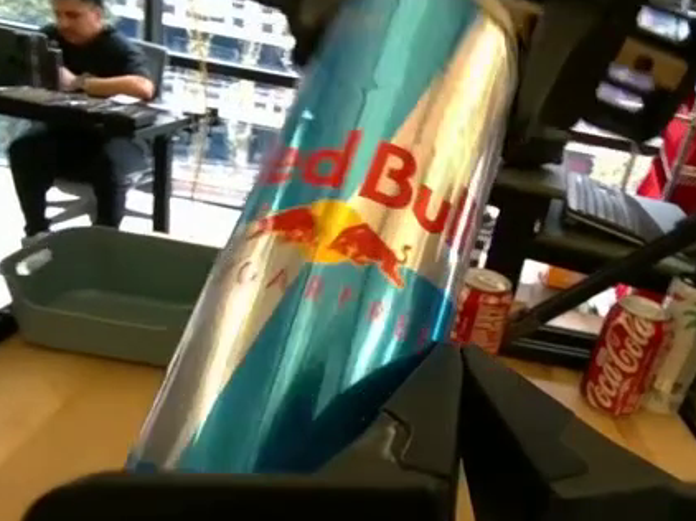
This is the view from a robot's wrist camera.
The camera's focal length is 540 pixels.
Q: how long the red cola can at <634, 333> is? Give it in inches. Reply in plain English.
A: Physically, the red cola can at <634, 333> is about 5.0 in in length.
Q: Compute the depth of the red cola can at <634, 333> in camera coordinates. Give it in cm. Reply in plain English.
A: The z-distance from the camera to the red cola can at <634, 333> is 54.2 cm.
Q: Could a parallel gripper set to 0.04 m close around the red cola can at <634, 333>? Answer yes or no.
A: No
